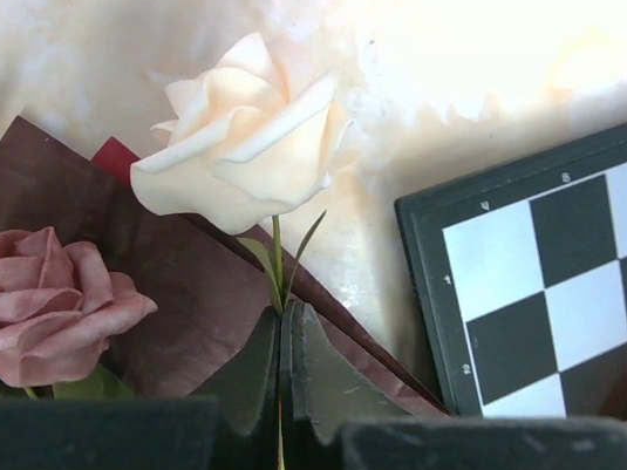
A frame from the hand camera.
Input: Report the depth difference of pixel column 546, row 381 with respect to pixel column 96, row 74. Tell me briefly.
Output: Just about 44 millimeters.
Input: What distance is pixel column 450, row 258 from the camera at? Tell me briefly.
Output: The depth is 179 millimeters.
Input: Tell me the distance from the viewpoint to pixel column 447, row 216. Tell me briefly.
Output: The camera is 176 millimeters from pixel column 447, row 216.
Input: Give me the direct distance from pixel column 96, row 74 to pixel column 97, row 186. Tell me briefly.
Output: Close to 36 millimeters.
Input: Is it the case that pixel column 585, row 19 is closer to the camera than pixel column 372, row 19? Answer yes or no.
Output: no
